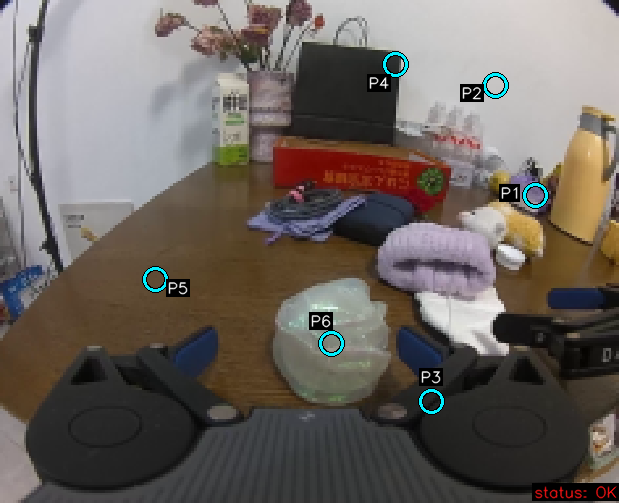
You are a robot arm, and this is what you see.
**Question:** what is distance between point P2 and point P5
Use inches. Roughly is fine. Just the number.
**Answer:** 40

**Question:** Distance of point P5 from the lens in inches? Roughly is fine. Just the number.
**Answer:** 9

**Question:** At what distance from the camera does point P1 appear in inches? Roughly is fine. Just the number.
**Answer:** 21

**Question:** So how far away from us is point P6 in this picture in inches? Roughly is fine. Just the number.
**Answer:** 5

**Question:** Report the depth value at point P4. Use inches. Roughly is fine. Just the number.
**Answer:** 22

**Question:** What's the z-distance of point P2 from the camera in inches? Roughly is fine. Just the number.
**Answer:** 26

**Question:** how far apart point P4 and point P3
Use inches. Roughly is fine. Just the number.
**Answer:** 29

